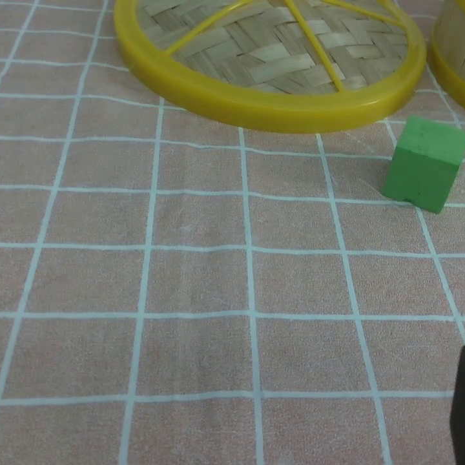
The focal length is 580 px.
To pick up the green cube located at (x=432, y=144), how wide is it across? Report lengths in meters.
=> 0.034 m
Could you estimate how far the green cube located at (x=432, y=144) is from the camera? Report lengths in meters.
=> 0.315 m
